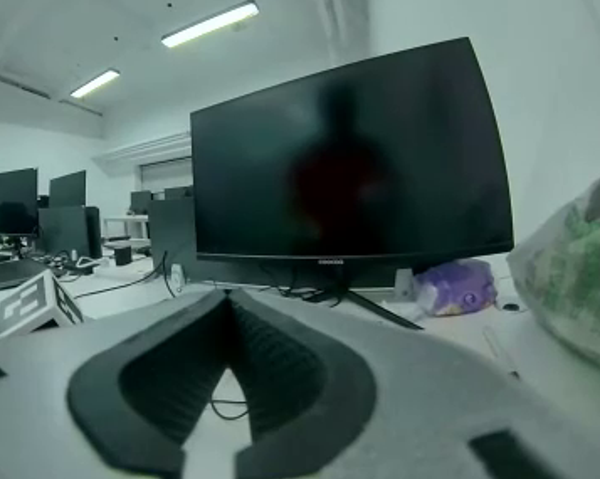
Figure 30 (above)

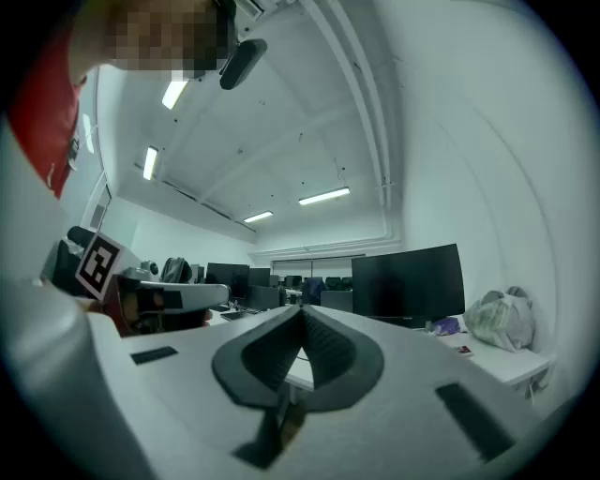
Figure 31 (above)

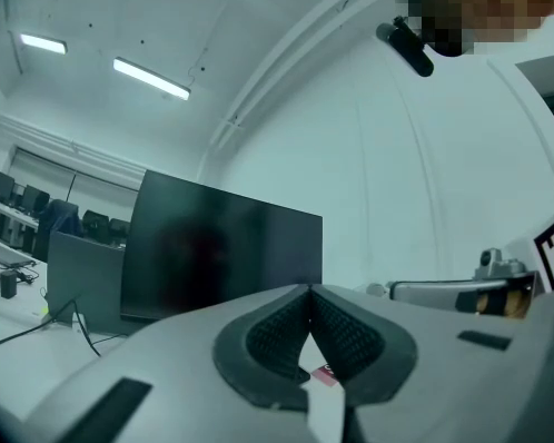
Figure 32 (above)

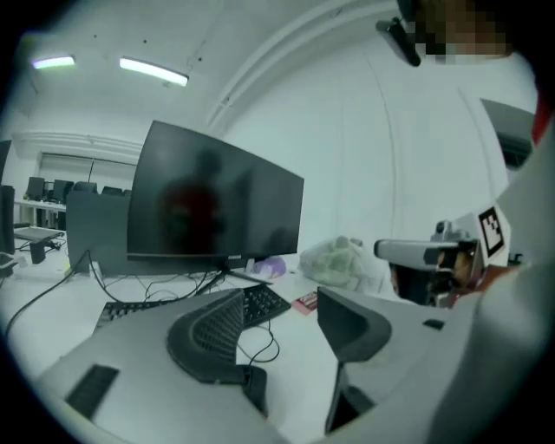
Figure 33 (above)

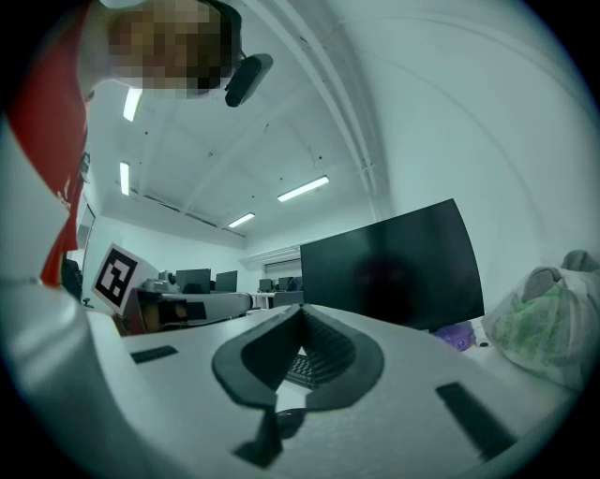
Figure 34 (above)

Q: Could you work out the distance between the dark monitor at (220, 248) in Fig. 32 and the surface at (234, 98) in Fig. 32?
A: Around 290.3 cm.
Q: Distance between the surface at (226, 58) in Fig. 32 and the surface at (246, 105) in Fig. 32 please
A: Estimated: 79.9 cm.
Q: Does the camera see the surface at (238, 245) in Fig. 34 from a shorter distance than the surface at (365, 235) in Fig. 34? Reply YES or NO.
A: NO.
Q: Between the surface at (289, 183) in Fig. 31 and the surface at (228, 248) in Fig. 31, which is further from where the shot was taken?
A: The surface at (228, 248) in Fig. 31 is further.
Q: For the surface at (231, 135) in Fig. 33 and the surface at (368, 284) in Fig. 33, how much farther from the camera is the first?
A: That's about 167.0 cm.
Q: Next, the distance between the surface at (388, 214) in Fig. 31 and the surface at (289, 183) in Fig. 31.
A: approx 269.5 cm
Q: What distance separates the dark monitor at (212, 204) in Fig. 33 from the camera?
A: 35.4 cm, roughly.
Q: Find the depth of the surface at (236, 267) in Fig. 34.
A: Its depth is about 509.5 cm.
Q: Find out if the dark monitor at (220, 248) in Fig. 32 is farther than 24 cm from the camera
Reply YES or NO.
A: YES.
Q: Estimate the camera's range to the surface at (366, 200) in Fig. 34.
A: Somewhere near 330.1 cm.
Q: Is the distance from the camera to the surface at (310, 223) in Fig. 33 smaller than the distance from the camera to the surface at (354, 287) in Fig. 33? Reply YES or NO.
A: NO.
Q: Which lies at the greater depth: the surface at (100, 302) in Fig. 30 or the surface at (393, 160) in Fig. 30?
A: The surface at (100, 302) in Fig. 30, I'd say.
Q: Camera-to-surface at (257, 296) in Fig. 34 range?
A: 431.5 cm, roughly.
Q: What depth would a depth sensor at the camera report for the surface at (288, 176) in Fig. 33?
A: The surface at (288, 176) in Fig. 33 sits about 54.9 cm away.
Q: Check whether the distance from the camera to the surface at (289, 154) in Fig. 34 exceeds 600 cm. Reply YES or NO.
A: NO.
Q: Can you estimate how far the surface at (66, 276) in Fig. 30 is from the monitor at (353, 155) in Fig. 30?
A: 97.7 cm or so.
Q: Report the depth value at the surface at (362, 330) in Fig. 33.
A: The depth is 5.2 cm.
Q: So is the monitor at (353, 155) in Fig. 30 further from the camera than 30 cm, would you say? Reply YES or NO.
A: YES.
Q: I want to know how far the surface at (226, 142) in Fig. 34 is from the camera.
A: 219.4 cm or so.
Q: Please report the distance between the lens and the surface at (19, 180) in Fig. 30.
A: 76.9 cm from the camera.
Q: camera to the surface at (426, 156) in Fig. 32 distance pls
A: I'd estimate 50.9 cm.
